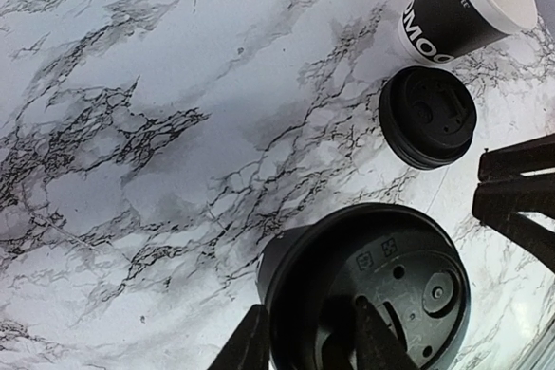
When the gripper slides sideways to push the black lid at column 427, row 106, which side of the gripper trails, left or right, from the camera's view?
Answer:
Left.
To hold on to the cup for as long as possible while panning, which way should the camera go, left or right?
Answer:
Right.
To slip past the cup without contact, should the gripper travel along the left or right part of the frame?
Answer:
Left.
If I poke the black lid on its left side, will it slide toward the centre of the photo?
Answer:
No.
